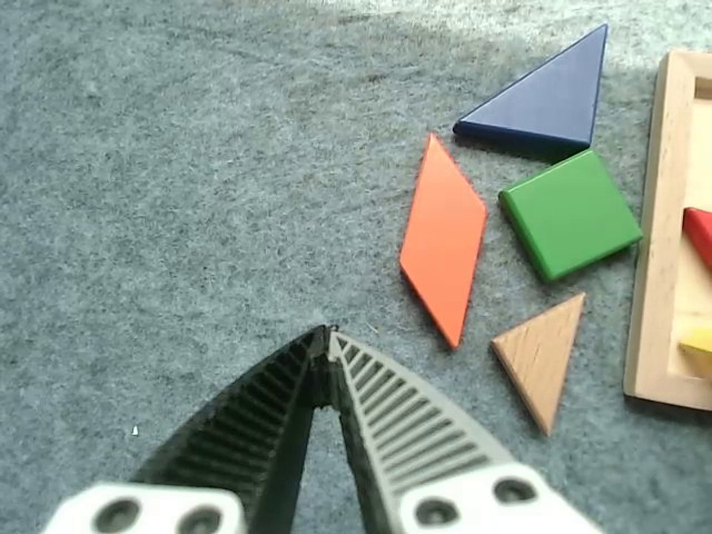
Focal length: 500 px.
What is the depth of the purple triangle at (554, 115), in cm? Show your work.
Physical size ≈ 3.3 cm
Edge pixels: (527, 74), (579, 152)
Size in pixels = √((579 − 527)² + (152 − 74)²) = 94 px
Depth = focal length × physical size ÷ size in pixels = 500 × 3.3 ÷ 94 = 17.6 cm
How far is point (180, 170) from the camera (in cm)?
19.2
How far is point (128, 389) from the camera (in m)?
0.180
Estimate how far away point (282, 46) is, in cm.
19.8
